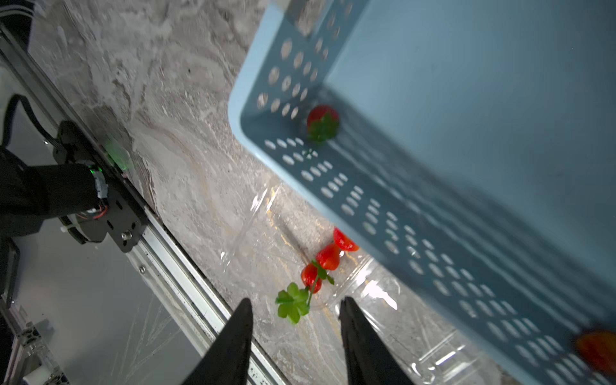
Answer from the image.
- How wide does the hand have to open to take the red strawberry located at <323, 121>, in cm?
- I'd put it at 2.5cm.
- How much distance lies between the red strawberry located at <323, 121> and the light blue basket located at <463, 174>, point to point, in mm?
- 110mm
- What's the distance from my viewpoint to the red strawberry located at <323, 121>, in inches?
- Its depth is about 6.7in.
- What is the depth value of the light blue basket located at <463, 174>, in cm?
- About 15.9cm.
